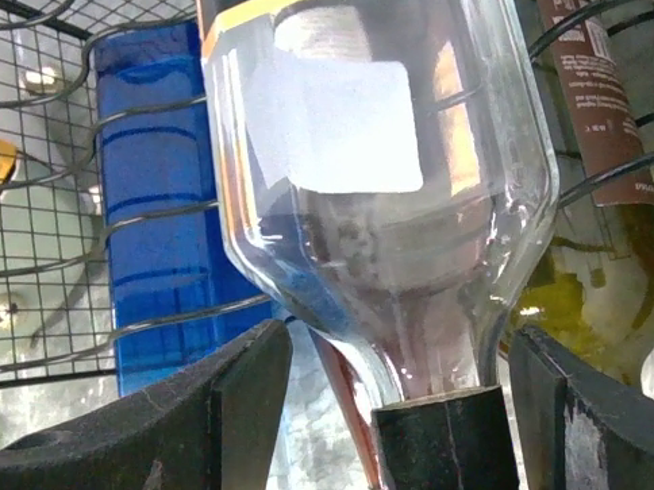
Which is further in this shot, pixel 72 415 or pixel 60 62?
pixel 72 415

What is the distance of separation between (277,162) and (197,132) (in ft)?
0.675

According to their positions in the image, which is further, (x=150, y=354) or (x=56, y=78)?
(x=56, y=78)

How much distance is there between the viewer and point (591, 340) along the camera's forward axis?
177 mm

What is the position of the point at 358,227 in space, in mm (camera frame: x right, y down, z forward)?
(6, -3, 108)

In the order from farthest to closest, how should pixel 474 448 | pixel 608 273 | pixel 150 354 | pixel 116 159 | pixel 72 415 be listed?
pixel 72 415 → pixel 116 159 → pixel 150 354 → pixel 608 273 → pixel 474 448

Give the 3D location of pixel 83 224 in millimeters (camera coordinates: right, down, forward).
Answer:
(-146, -12, 385)

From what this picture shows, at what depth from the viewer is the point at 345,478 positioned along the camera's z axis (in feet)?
1.011

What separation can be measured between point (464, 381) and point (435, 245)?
0.092 feet

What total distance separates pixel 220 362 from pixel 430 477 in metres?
0.045

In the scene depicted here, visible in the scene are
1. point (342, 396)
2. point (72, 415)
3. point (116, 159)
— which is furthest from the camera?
point (72, 415)

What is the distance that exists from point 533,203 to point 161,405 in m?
0.075

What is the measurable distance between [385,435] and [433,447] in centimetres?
1.0

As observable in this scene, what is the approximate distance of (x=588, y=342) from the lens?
0.178 metres

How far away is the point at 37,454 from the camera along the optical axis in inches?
2.76

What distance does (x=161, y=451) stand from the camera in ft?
0.266

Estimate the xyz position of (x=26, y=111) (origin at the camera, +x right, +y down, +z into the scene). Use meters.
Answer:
(-0.148, -0.067, 0.321)

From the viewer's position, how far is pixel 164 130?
310 millimetres

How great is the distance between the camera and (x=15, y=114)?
0.319 meters

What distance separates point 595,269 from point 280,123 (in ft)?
0.377

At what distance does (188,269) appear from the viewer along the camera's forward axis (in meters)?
0.293

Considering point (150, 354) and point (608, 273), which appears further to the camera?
point (150, 354)

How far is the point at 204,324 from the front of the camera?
0.288 m
